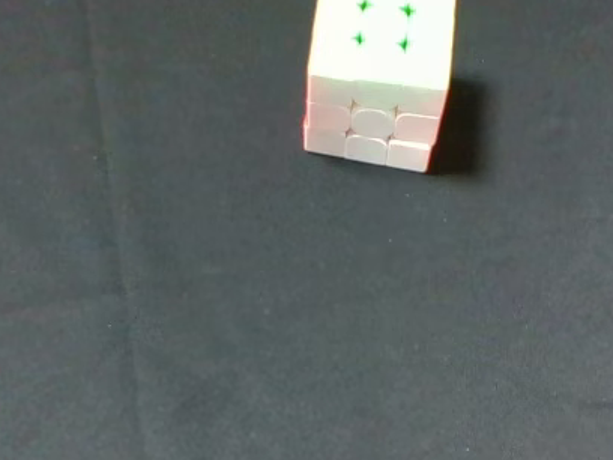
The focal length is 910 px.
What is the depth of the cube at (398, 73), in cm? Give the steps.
True size ≈ 5.5 cm
Edges: (308, 66), (450, 78)
Apparent size = √((450 − 308)² + (78 − 66)²) = 143 px
Depth = focal length × true size / apparent size = 910 × 5.5 / 143 = 35.0 cm
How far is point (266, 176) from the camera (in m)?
0.392
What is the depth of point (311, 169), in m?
0.396
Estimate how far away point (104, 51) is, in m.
0.413
